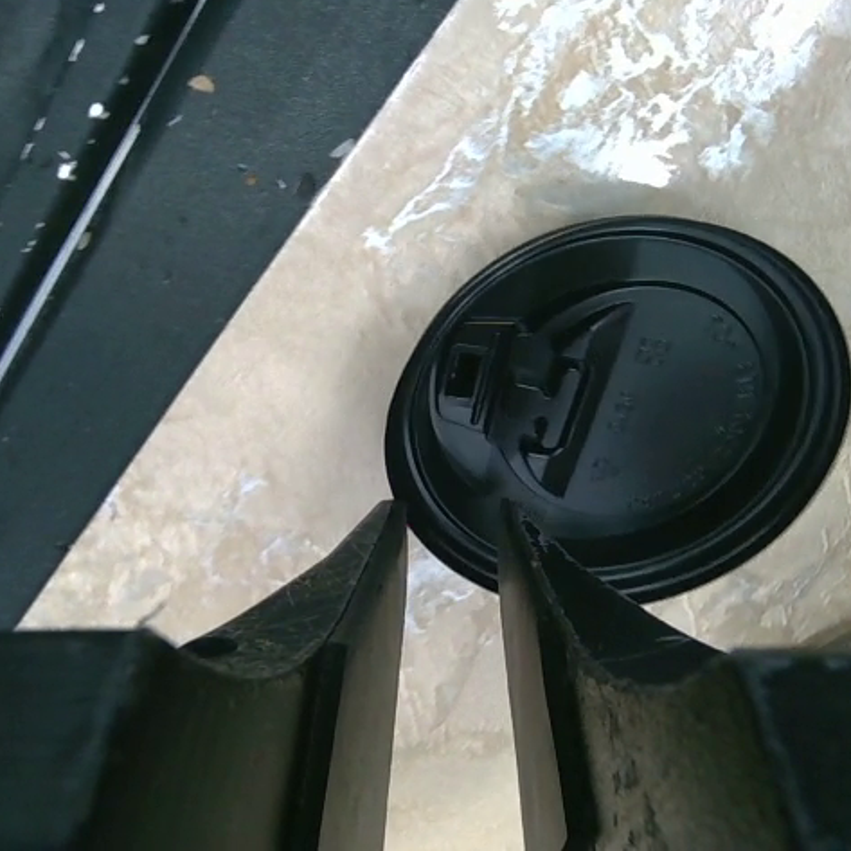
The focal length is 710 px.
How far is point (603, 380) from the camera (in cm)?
15.1
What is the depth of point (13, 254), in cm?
15.1
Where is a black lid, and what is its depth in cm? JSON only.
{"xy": [636, 378], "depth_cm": 15.1}
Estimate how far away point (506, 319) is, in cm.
14.8
